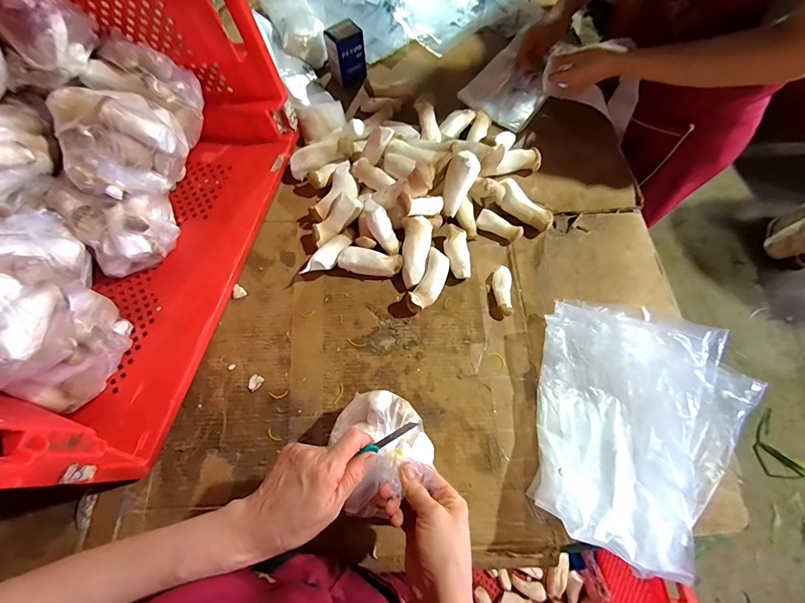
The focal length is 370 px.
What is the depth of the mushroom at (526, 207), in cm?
63.2
